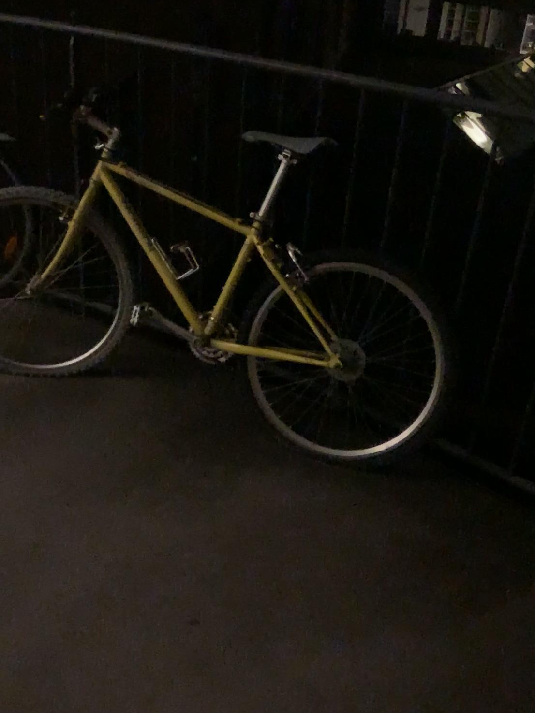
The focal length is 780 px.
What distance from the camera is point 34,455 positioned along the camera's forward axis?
2213 millimetres

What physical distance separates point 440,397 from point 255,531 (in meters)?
0.63

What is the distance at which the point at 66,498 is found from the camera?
2.07 m

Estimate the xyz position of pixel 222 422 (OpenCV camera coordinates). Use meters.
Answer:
(-0.14, 0.20, 2.39)

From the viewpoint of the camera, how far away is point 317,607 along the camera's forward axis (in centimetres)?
181

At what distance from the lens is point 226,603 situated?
71.0 inches

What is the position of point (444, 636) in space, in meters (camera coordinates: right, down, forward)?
(0.40, 0.63, 1.76)

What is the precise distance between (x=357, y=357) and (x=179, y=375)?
647mm

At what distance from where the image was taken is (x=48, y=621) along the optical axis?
172cm

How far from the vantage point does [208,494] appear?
2.12 m

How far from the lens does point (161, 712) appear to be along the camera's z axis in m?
1.56

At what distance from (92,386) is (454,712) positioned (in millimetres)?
1460

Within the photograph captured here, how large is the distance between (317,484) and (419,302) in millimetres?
577

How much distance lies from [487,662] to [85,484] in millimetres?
1106

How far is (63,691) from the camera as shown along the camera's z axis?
5.20 feet

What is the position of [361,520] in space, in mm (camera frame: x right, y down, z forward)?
(247, 433, 2067)

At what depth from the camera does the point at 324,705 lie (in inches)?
62.7
